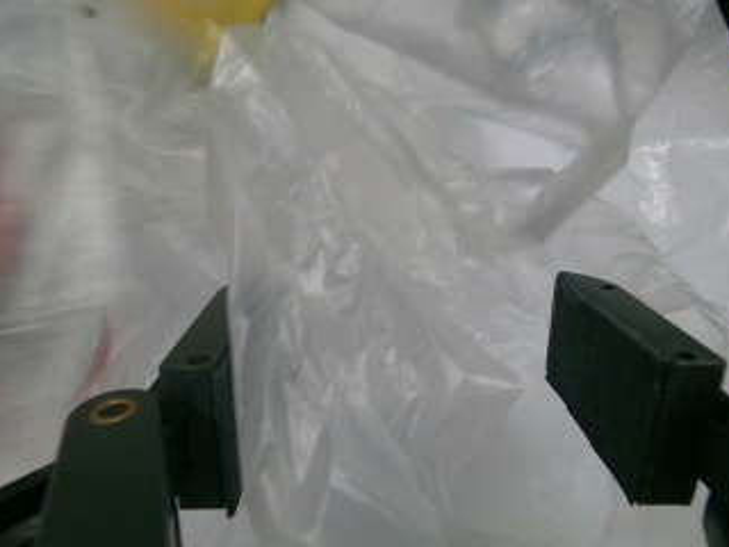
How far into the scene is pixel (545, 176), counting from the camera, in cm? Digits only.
19.9
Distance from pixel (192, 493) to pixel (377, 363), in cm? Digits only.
8.9
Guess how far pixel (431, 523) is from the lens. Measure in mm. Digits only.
120
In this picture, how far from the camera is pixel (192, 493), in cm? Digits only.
7.1
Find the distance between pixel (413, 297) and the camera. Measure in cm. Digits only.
16.7
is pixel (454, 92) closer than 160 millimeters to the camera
Nope.
